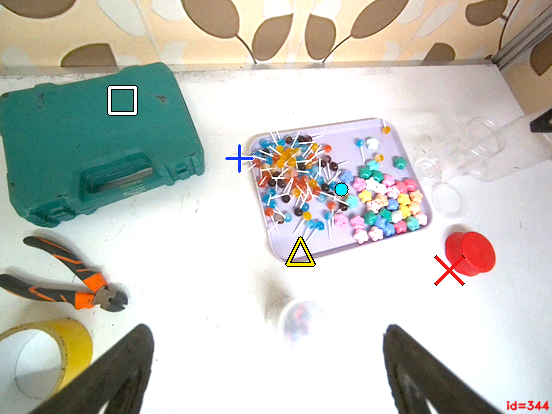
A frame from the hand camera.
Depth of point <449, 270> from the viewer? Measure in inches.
16.3 in
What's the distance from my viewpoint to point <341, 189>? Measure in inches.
16.1 in
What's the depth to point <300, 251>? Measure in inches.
14.8 in
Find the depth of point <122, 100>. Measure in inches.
13.5 in
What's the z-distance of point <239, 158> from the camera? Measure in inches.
16.1 in
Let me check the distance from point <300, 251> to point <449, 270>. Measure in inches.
10.6 in
